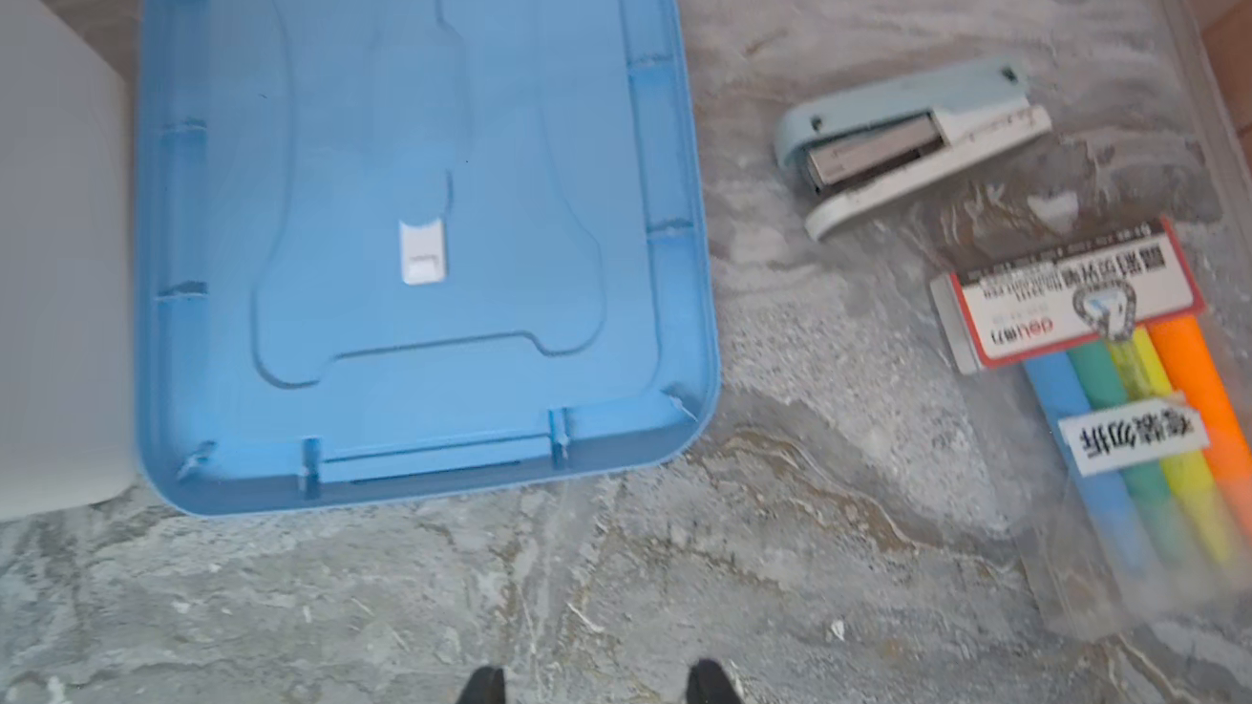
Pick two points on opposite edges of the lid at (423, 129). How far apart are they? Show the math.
Real size ≈ 25.2 cm
Edge pixels: (137, 158), (689, 103)
Size in pixels = √((689 - 137)² + (158 - 103)²) = 555 px
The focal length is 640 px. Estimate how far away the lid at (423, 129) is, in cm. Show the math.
Distance = focal length × real size / size in pixels = 640 × 25.2 / 555 = 29.1 cm
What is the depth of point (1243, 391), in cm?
26.2
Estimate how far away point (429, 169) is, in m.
0.291
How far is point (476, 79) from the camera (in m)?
0.298
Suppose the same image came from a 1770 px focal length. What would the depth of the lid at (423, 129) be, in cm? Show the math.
Distance = focal length × real size / size in pixels = 1770 × 25.2 / 555 = 80.4 cm
